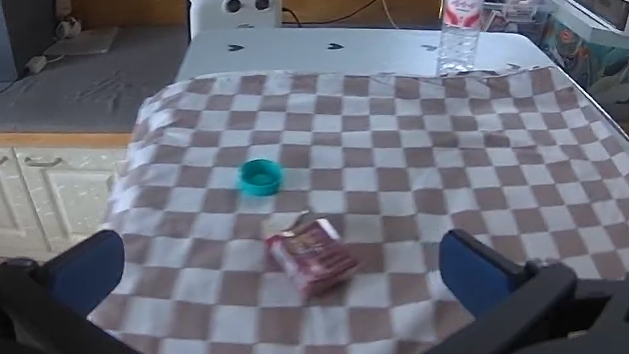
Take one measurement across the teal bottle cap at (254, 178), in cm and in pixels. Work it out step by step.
Physical size ≈ 5.0 cm
Endpoints: (238, 178), (283, 178)
Size in the image = 283 − 238 = 45 px
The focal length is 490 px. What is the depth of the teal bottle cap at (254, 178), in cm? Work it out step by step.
Distance = focal length × physical size ÷ size in the image = 490 × 5.0 ÷ 45 = 54.4 cm
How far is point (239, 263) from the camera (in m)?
0.438
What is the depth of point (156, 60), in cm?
130.8
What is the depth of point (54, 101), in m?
1.130
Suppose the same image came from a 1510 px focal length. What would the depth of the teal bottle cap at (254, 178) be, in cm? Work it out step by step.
Distance = focal length × physical size ÷ size in the image = 1510 × 5.0 ÷ 45 = 167.8 cm
